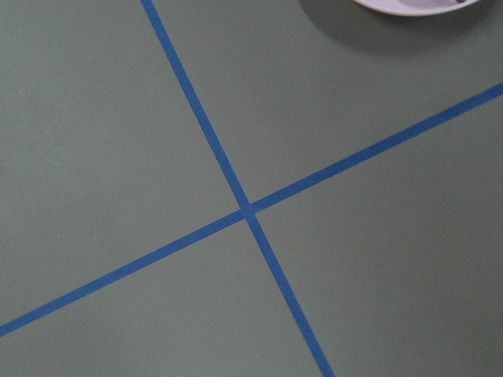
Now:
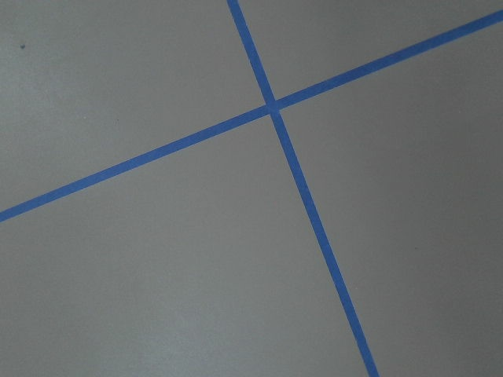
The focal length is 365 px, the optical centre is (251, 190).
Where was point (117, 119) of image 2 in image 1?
[90, 235]
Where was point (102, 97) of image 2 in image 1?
[74, 213]
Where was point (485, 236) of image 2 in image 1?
[497, 333]
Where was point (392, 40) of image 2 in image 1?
[366, 132]
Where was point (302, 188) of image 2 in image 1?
[289, 294]
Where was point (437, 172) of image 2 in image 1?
[433, 266]
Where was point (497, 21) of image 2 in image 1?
[474, 103]
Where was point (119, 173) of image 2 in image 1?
[95, 290]
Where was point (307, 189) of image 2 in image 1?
[294, 295]
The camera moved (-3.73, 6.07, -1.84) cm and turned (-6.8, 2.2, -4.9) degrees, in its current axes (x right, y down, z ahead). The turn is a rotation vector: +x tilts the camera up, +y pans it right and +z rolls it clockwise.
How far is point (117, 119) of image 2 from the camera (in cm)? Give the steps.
In image 1: (90, 235)
Lens distortion: small
With the camera's turn undone = (90, 235) rotated by (6.8, -2.2, 4.9) degrees = (72, 177)
Shift in y = 177 - 119 = 58 px
Pixels from centre = 177 - 190 = -13 px
Depth = (focal length · move down - pixels from centre · move ahead) / shift = (365 · 6.07 - (-13) · (-1.84)) / 58 = (2215.55 - 23.92) / 58 = 2191.63 / 58 = 37.8 cm
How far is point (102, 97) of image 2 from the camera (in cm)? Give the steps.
In image 1: (74, 213)
Lens distortion: small
With the camera's turn undone = (74, 213) rotated by (6.8, -2.2, 4.9) degrees = (56, 154)
Shift in y = 154 - 97 = 57 px
Pixels from centre = 154 - 190 = -36 px
Depth = (focal length · move down - pixels from centre · move ahead) / shift = (365 · 6.07 - (-36) · (-1.84)) / 57 = (2215.55 - 66.24) / 57 = 2149.31 / 57 = 37.7 cm
